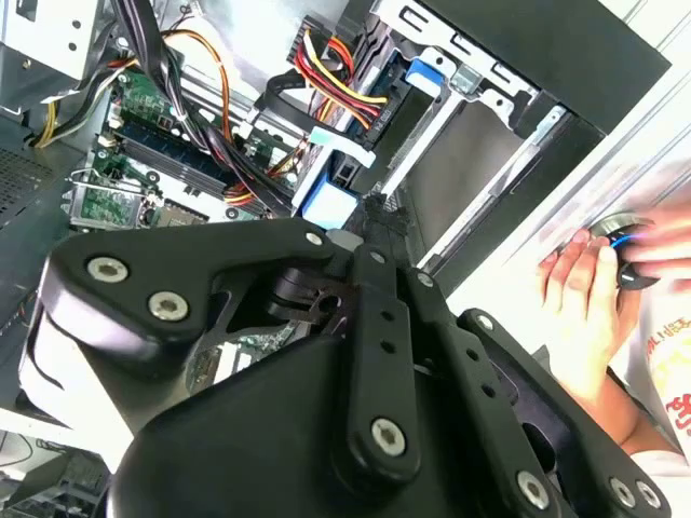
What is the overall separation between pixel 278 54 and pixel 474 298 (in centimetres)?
32.5

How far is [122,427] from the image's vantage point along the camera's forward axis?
0.210 ft

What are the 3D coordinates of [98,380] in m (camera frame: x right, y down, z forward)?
(-0.038, 0.019, 0.065)

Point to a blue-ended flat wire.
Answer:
[325,199]

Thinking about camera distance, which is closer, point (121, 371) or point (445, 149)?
point (121, 371)

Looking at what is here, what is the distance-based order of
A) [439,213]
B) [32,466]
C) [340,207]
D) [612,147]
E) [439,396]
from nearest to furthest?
1. [439,396]
2. [340,207]
3. [439,213]
4. [612,147]
5. [32,466]

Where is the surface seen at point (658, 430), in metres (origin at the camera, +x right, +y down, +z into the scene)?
(0.417, 0.230, 0.561)

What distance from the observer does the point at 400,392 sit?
72 mm

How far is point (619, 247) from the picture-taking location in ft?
1.317

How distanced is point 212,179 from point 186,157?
0.089 feet

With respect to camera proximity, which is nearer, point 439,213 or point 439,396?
point 439,396

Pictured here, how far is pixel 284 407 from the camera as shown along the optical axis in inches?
2.67

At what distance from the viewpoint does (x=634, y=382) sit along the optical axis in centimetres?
63.1

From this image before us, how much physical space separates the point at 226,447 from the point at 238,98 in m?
0.341

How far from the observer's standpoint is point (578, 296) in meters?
0.411

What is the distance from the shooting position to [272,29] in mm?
322

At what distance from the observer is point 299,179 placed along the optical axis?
0.859 feet

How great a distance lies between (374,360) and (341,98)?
15.7cm
